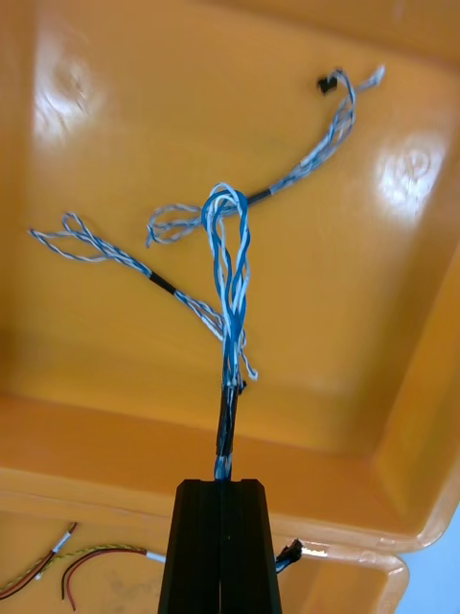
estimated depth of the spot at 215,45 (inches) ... 8.3
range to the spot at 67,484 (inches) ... 8.6
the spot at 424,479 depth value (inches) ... 9.4
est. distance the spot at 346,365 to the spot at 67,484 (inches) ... 7.7
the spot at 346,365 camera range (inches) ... 10.6
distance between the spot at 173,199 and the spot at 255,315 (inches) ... 3.6
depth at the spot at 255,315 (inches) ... 10.1
